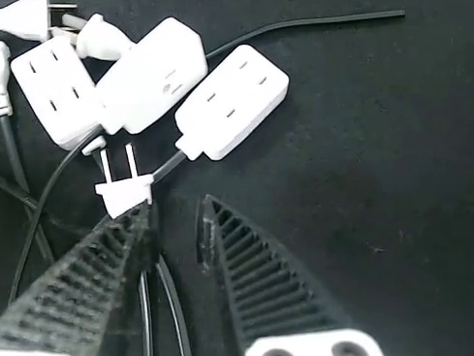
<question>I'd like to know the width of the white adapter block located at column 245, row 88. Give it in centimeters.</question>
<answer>Approximately 3.1cm.</answer>
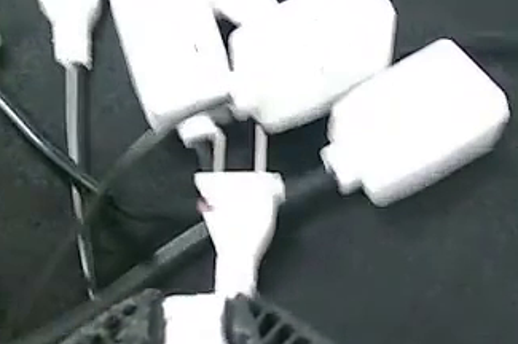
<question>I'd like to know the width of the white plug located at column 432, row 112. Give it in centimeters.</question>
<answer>Approximately 3.8cm.</answer>
